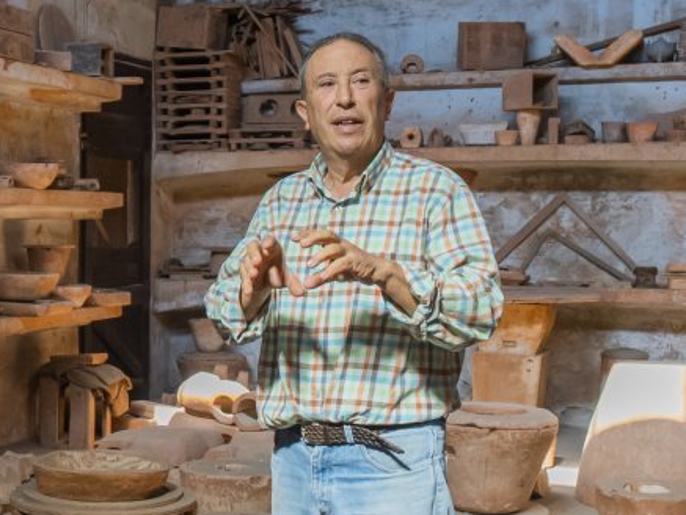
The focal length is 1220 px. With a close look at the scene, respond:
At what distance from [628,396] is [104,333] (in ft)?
14.7

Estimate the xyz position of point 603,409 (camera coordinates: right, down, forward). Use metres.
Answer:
(1.51, 0.89, 7.71)

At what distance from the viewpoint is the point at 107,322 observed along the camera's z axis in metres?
10.3

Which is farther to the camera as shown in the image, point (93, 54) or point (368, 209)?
point (93, 54)

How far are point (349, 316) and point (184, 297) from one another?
809 cm

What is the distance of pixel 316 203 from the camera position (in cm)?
315

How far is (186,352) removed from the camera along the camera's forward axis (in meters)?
11.4

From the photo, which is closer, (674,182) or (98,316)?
(98,316)

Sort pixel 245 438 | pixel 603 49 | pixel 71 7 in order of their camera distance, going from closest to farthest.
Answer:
pixel 245 438, pixel 71 7, pixel 603 49

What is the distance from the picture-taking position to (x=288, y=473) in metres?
3.08

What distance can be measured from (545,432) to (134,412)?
2.95m

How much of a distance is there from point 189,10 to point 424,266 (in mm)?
8298

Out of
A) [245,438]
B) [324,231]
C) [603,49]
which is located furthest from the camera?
[603,49]

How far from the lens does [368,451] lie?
2.96 metres

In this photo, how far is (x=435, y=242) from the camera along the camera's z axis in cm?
300

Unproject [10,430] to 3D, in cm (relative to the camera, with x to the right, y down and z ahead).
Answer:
(-226, 119, 817)

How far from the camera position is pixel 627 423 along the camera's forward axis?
755 centimetres

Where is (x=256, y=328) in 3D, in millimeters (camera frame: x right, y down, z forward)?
(-216, 177, 3050)

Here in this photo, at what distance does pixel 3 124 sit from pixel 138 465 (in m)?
4.28

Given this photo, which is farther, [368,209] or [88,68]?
[88,68]

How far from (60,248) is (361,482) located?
5.21 meters

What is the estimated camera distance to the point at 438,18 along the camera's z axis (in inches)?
461

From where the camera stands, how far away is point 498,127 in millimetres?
10536
